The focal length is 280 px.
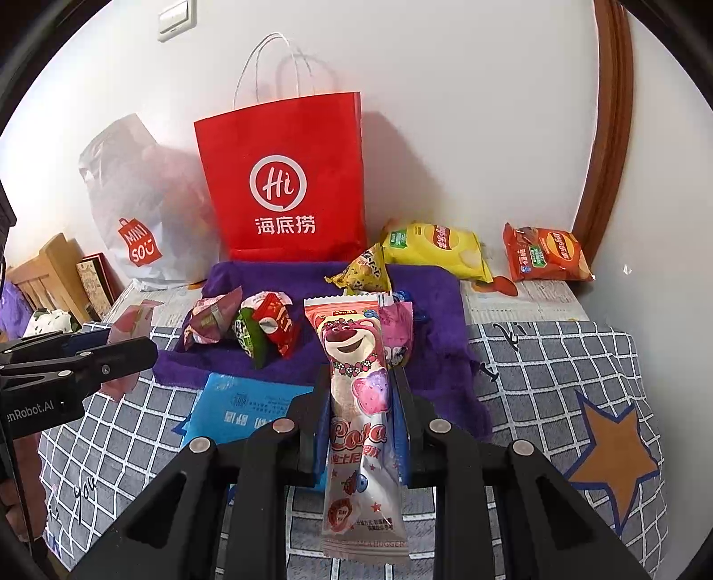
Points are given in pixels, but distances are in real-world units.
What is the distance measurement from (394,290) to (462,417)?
206 millimetres

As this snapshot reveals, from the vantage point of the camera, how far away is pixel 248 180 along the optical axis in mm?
347

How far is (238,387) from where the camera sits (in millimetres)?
216

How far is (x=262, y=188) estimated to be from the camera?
1.162ft

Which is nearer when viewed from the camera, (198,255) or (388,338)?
(388,338)

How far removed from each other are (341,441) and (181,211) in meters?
0.428

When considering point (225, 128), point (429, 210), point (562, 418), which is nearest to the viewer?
point (562, 418)

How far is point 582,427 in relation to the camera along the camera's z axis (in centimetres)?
20.2

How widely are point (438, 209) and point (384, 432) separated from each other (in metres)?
0.452

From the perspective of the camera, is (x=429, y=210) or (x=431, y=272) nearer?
(x=431, y=272)

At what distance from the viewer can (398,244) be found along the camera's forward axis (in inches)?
16.37

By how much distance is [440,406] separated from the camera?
226mm

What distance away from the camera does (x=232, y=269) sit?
0.404 m

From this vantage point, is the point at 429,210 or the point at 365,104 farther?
the point at 429,210

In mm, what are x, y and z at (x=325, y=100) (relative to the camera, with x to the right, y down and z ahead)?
(-37, -224, 269)

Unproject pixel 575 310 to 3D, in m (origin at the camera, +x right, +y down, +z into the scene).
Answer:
(0.364, 0.029, 0.352)

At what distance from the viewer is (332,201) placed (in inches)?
14.10

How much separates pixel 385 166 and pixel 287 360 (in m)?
0.342

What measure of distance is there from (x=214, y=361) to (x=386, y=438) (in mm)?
281

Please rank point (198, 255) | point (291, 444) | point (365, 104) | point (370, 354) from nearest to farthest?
point (291, 444), point (370, 354), point (365, 104), point (198, 255)

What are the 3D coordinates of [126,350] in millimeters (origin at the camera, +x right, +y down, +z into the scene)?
(-124, 30, 107)

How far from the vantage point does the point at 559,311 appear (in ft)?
1.152

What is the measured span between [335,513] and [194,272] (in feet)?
1.517
